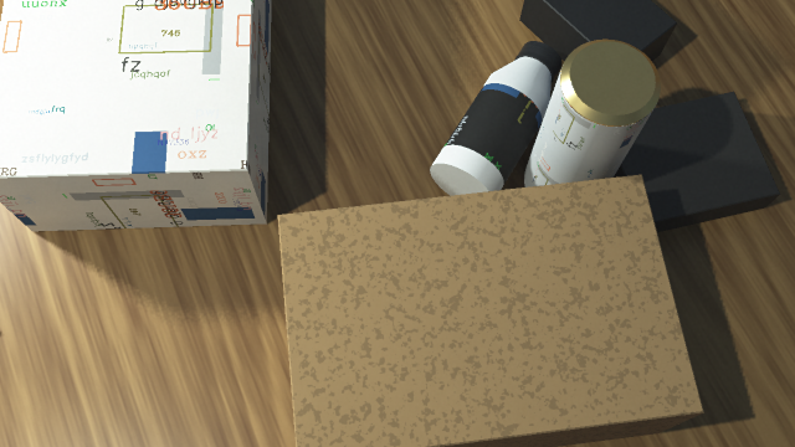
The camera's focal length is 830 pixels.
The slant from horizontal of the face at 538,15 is 90 degrees.
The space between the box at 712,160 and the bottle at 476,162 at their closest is 1.4 in.
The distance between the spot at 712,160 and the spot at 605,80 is 5.8 in.
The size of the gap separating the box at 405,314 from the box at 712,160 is 0.5 in.
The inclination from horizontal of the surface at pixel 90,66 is 0 degrees.
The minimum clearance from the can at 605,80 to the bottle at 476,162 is 0.2 in.
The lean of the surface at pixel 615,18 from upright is 90 degrees.
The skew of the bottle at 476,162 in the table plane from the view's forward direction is 29 degrees.
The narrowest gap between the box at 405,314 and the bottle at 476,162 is 0.6 in.
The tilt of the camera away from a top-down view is 22 degrees.
